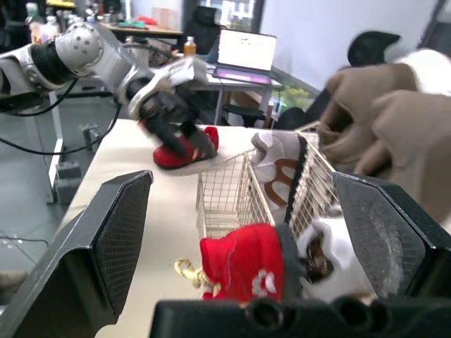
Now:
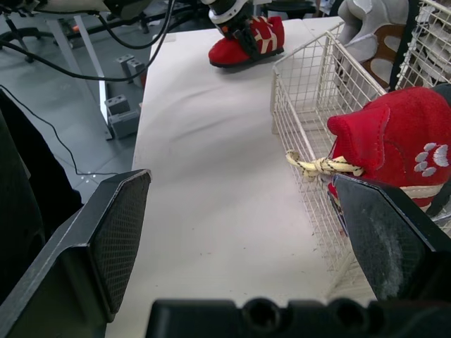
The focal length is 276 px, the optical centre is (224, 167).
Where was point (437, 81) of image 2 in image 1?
[318, 207]
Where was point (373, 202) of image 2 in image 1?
on the gripper
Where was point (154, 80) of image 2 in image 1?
[99, 161]
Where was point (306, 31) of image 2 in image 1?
[246, 139]
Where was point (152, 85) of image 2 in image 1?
[95, 166]
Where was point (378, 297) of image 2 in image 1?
on the gripper
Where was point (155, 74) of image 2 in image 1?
[101, 156]
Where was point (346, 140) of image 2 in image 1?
[206, 261]
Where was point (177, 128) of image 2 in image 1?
hidden
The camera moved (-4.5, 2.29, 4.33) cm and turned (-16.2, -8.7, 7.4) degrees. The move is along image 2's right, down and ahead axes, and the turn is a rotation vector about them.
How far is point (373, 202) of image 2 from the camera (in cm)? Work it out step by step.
Same point in image 1: it moves with the camera, so can't triangulate
Estimated depth ≈ 7.6 cm
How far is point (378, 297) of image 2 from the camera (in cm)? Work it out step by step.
Same point in image 1: it moves with the camera, so can't triangulate
Estimated depth ≈ 7.3 cm
